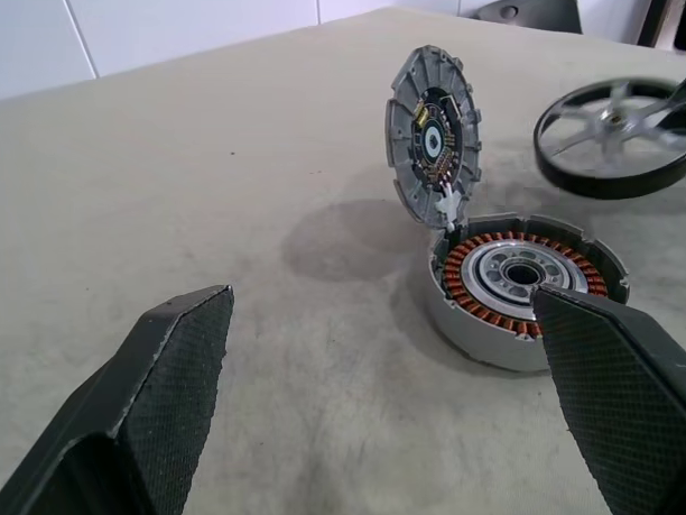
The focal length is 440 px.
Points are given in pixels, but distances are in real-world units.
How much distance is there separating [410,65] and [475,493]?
177 millimetres

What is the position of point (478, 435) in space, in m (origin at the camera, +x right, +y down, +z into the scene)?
(0.052, 0.069, 0.169)

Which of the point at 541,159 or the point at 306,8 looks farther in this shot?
the point at 306,8

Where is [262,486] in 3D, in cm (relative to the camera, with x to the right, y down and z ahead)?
(-2.9, 8.4, 15.9)

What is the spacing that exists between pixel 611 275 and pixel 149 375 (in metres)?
0.211

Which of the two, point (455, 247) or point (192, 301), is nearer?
point (192, 301)

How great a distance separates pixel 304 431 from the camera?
175mm

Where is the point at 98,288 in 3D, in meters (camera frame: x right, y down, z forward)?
(-0.141, 0.018, 0.252)

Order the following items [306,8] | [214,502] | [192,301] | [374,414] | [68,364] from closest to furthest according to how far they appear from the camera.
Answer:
[192,301] → [214,502] → [374,414] → [68,364] → [306,8]

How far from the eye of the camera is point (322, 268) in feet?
0.830

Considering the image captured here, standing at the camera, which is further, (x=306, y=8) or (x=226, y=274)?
(x=306, y=8)

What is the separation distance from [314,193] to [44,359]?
0.190 m

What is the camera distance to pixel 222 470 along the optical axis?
0.164 m

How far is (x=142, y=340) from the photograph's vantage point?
7.1 centimetres

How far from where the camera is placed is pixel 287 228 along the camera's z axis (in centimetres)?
28.7

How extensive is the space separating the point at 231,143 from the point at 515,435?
329mm

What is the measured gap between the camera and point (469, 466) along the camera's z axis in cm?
16.0

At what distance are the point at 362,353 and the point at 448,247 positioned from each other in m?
0.076

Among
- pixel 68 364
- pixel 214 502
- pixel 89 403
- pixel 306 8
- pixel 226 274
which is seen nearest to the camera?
pixel 89 403

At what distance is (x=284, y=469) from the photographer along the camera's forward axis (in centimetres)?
16.3

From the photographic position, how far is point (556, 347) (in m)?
0.095

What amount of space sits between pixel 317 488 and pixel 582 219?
22.6 centimetres

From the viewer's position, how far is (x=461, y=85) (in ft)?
0.778
